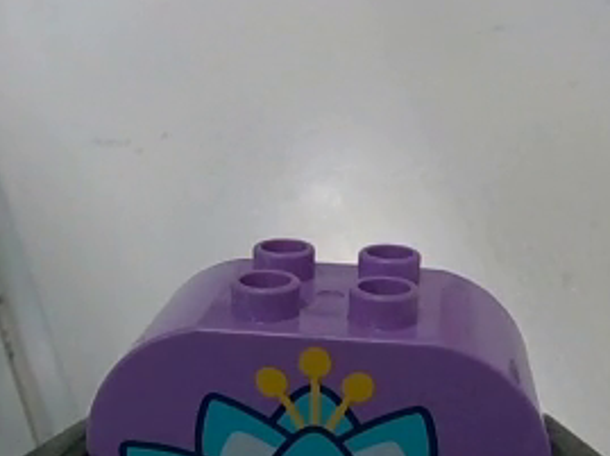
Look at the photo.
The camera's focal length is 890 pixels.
Q: Guess how far the spot at pixel (41, 139) is from the lens.
1) 78.5 cm 2) 48.8 cm
A: 2
Q: Kindly provide the distance between the spot at pixel (41, 139) and the spot at pixel (286, 259).
1) 39.0 cm 2) 5.4 cm 3) 20.1 cm 4) 10.4 cm
A: 1
Q: Has the spot at pixel (286, 259) got more than 30 cm of space between it and the camera?
1) No 2) Yes
A: 1
Q: what is distance of the spot at pixel (468, 228) to the camera
1) 43.1 cm 2) 25.4 cm 3) 8.8 cm 4) 15.0 cm
A: 1
Q: Depth of the spot at pixel (402, 225) from the viewer?
1) 75.9 cm 2) 25.1 cm 3) 43.7 cm
A: 3
